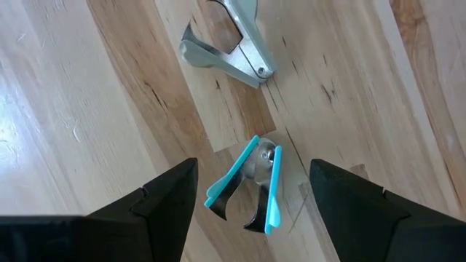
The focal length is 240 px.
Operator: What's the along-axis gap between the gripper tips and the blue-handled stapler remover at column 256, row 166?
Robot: 3.1 cm
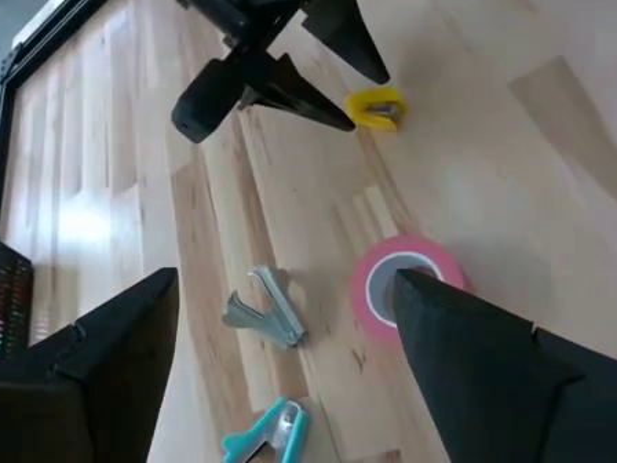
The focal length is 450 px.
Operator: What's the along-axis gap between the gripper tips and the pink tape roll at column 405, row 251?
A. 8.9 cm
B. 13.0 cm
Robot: B. 13.0 cm
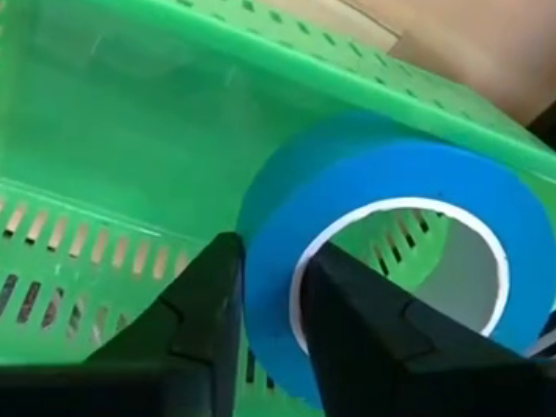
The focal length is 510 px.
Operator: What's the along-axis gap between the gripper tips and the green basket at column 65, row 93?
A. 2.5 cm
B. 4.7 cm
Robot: B. 4.7 cm
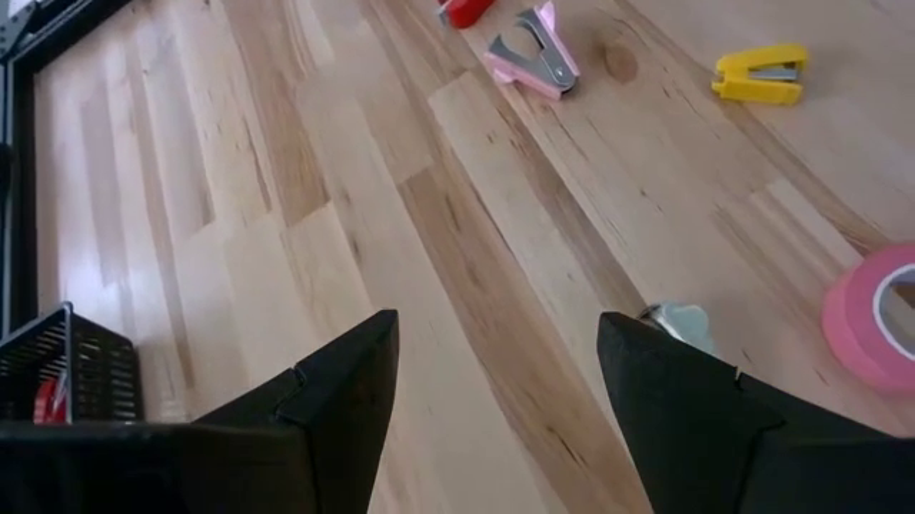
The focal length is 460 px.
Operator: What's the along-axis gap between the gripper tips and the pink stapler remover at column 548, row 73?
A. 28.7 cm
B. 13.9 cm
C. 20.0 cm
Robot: C. 20.0 cm
